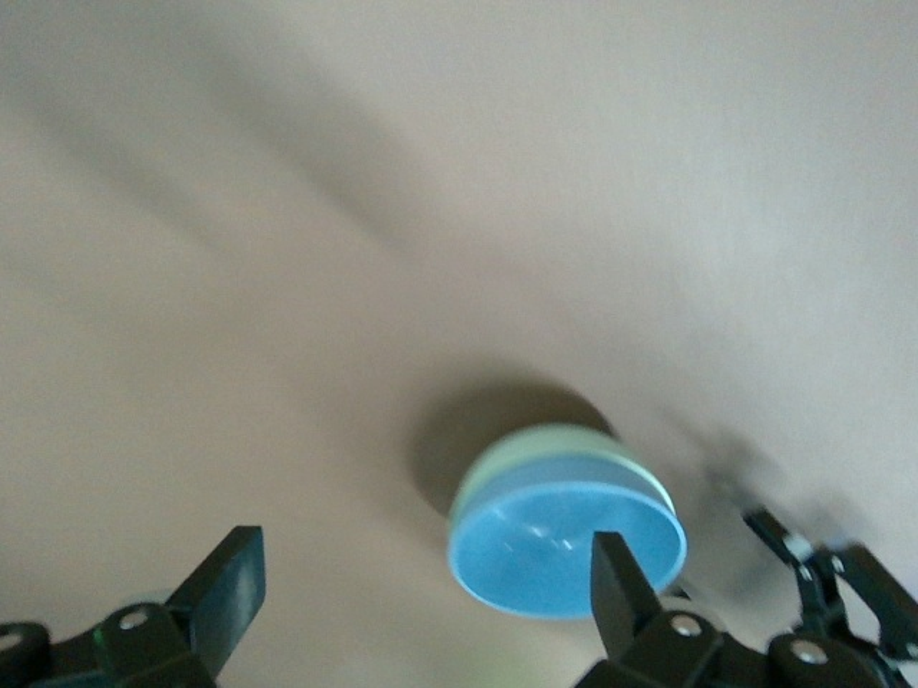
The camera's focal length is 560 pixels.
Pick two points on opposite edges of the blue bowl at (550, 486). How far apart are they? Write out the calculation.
Physical size ≈ 12.1 cm
Edges: (449, 560), (660, 485)
Size in pixels = √((660 − 449)² + (560 − 485)²) = 224 px
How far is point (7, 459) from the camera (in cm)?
37.0
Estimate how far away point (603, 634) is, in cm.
13.5
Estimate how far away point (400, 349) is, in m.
0.326
